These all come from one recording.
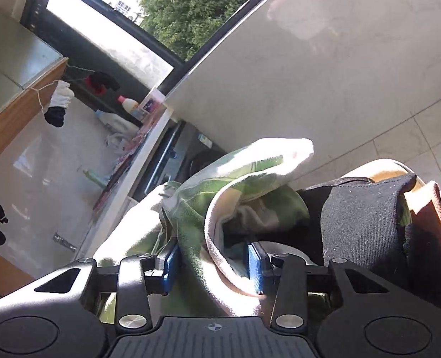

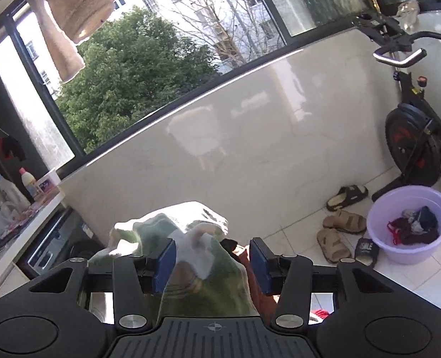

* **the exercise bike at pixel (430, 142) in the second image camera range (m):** 1.0
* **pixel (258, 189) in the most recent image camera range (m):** 1.6
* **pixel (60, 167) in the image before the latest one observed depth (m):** 1.5
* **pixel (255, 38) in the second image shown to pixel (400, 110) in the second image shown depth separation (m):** 0.3
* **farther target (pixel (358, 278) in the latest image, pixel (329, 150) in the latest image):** pixel (329, 150) in the latest image
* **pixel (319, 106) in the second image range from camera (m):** 1.5
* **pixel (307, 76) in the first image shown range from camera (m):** 1.3
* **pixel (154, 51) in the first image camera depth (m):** 1.5
